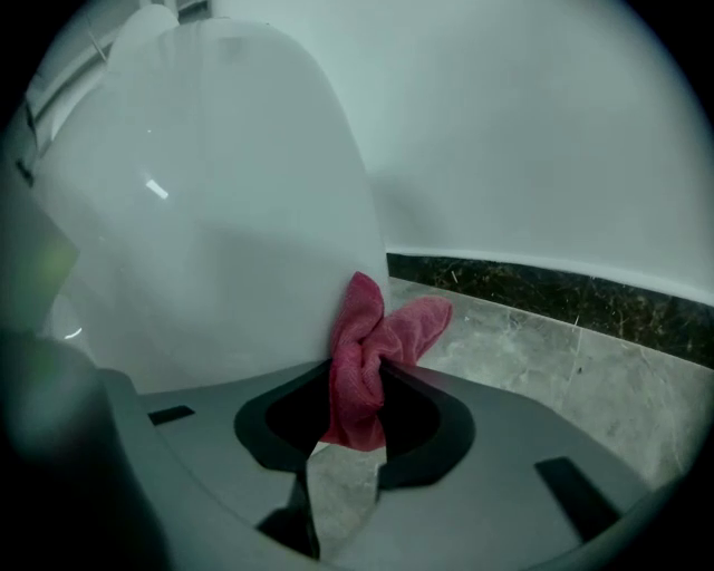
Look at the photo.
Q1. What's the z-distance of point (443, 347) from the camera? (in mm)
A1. 270 mm.

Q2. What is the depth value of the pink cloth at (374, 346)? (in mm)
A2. 96 mm.

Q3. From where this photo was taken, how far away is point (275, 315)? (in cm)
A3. 9.6 cm.

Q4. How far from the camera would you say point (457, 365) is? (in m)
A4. 0.229 m.

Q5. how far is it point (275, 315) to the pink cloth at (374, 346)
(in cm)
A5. 6.3 cm.

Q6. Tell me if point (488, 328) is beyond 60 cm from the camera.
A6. No.

